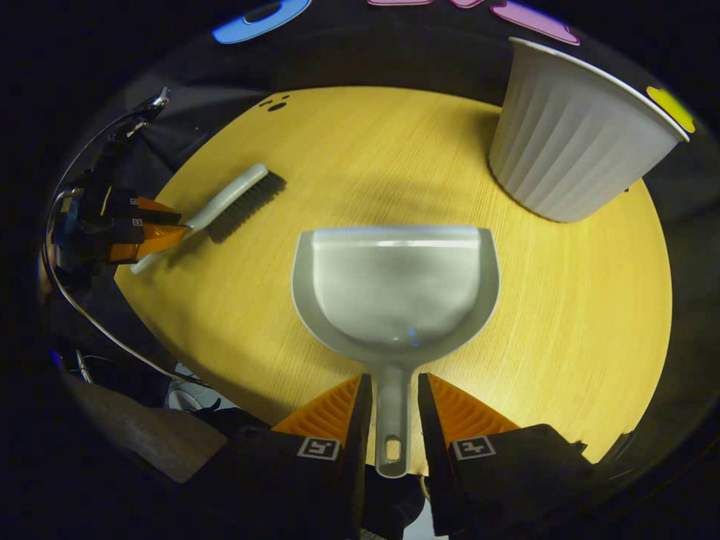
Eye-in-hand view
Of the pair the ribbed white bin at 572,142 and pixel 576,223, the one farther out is pixel 576,223.
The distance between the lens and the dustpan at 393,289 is 8 in.
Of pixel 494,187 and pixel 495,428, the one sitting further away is pixel 494,187.
